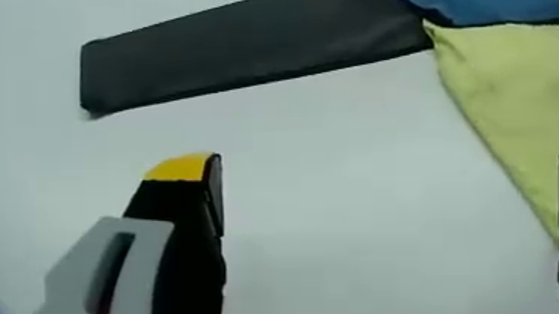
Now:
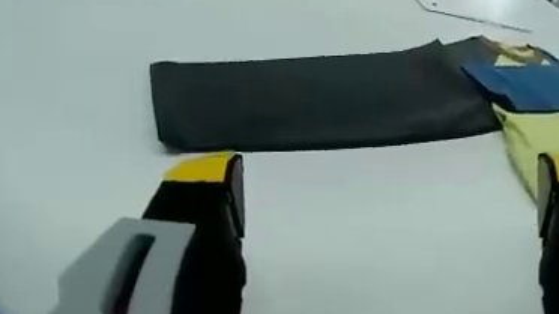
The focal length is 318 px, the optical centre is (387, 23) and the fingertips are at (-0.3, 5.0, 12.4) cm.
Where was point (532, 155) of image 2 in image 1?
[466, 72]
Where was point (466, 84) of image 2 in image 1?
[395, 4]
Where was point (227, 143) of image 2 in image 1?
[140, 98]
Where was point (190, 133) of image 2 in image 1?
[111, 96]
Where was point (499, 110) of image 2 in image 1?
[430, 25]
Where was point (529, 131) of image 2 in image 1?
[463, 44]
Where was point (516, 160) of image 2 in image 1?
[445, 76]
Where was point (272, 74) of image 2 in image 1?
[188, 28]
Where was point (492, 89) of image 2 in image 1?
[421, 5]
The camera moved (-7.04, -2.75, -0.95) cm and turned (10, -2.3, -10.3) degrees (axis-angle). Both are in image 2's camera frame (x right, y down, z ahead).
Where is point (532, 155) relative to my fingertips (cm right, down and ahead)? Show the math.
In image 1: (466, 72)
Lens distortion: too large to triangulate
Depth: about 26.3 cm
Right of the camera: about 13.9 cm
Down from the camera: about 12.6 cm
Offset = (right, down, depth) - fingertips = (13.9, 12.6, 26.3) - (-0.3, 5.0, 12.4) = (14.2, 7.6, 13.9) cm
Would closing now pinch that exact spot? no
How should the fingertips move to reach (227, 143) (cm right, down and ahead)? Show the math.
In image 1: (140, 98)
Lens distortion: too large to triangulate
Depth: about 17.7 cm
Right of the camera: about -10.4 cm
Down from the camera: about 7.8 cm
Offset = (right, down, depth) - fingertips = (-10.4, 7.8, 17.7) - (-0.3, 5.0, 12.4) = (-10.1, 2.8, 5.3) cm
Would closing now pinch that exact spot? no
